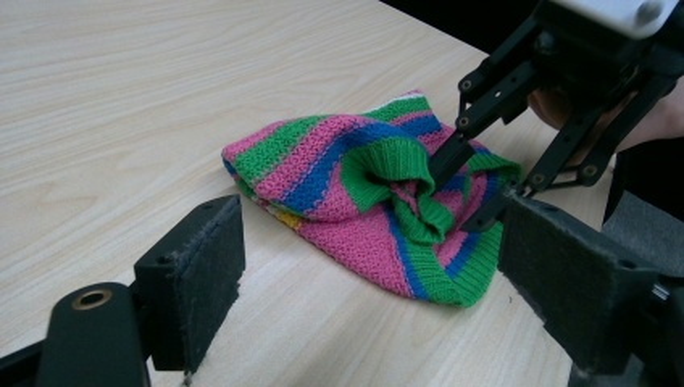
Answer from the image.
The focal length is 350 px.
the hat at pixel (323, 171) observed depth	18.6 cm
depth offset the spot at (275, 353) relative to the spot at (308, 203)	-3.3 cm
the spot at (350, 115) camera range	18.9 cm
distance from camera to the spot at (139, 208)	18.2 cm
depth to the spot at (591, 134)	18.1 cm
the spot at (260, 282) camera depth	16.9 cm
